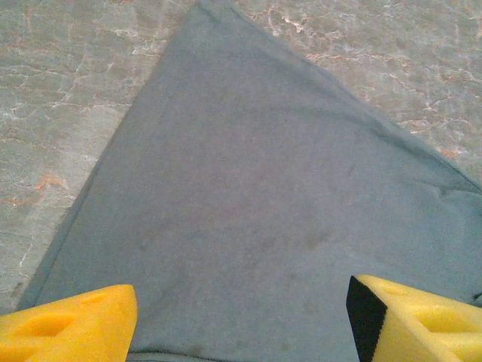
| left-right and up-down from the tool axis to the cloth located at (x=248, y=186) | 0.006 m to the right, 0.039 m down |
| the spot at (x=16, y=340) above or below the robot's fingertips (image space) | below |
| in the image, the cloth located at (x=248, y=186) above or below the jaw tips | above |
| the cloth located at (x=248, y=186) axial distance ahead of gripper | 0.150 m |
